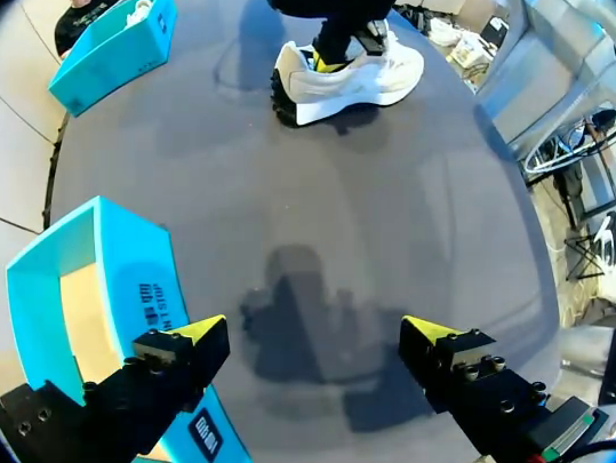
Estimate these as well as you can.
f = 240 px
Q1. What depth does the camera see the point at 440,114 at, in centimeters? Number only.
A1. 36.1

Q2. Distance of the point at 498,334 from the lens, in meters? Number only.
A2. 0.276

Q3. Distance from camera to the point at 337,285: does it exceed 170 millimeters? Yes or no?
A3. Yes

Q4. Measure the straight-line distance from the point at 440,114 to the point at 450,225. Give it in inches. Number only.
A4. 8.5

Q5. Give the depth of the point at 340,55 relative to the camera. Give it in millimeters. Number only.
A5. 223

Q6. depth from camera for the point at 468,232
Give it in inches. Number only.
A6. 12.3

